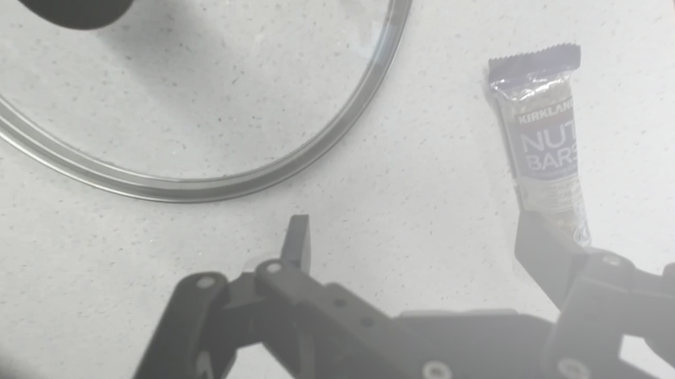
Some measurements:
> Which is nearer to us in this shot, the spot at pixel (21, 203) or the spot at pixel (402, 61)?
The spot at pixel (402, 61).
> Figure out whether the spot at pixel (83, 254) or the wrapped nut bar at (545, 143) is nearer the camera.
The wrapped nut bar at (545, 143).
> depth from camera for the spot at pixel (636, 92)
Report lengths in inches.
Approx. 9.1 inches.
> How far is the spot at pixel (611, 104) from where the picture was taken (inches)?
Approx. 9.3 inches.
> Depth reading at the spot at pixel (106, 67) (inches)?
Approx. 9.2 inches.
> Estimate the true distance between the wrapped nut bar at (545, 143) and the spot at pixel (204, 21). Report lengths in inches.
Approx. 8.3 inches.
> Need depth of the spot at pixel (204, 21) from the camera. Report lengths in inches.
Approx. 8.7 inches.
